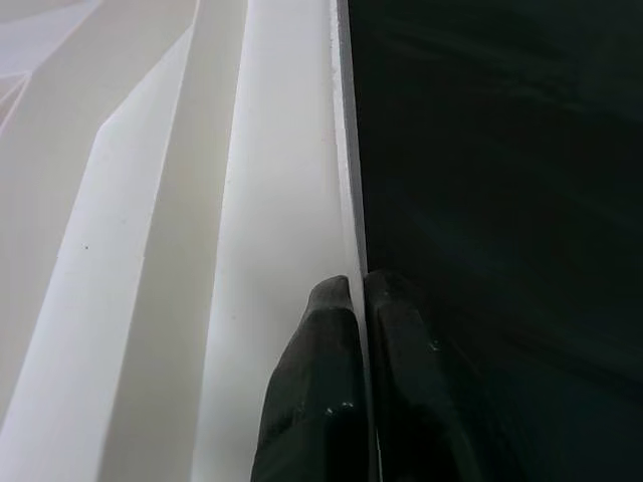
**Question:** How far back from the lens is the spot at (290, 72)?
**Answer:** roughly 173 mm

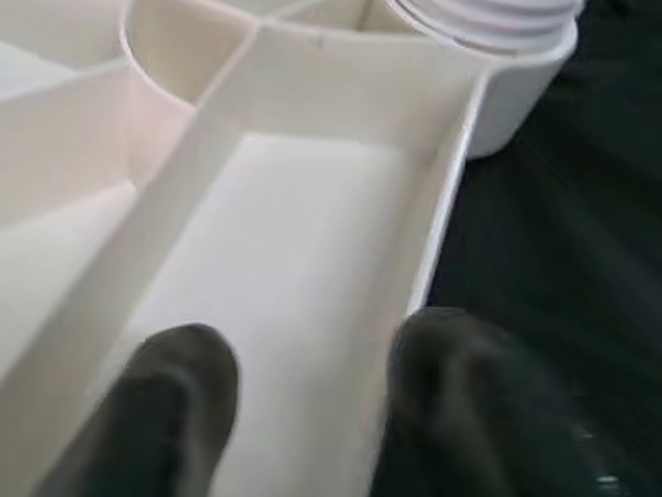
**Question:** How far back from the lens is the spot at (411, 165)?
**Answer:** roughly 201 mm

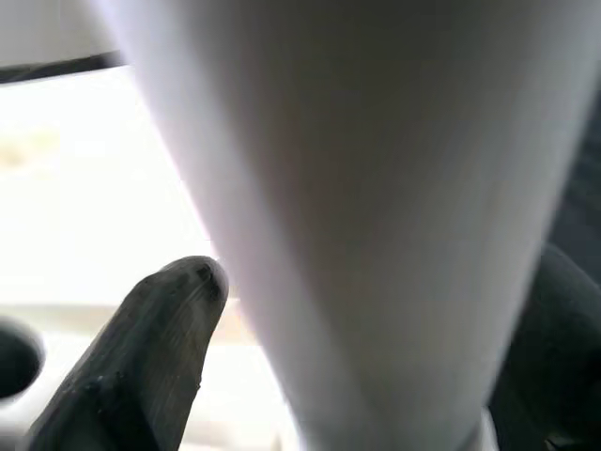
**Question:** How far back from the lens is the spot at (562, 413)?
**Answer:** roughly 64 mm

